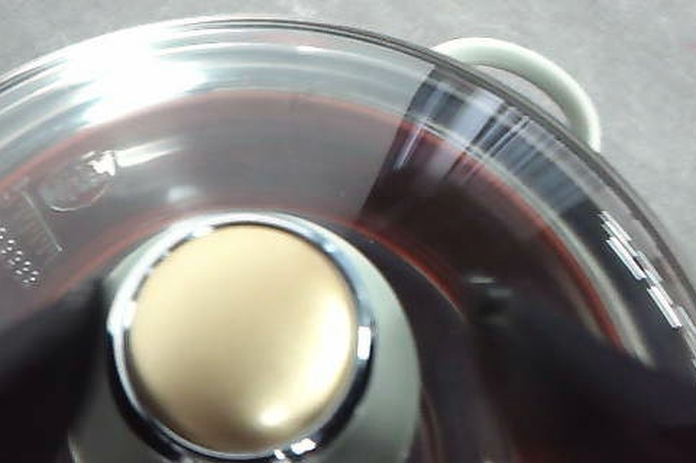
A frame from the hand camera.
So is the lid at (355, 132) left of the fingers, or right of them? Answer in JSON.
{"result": "right"}
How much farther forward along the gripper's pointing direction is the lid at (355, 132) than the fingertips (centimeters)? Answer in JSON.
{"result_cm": 9.3}
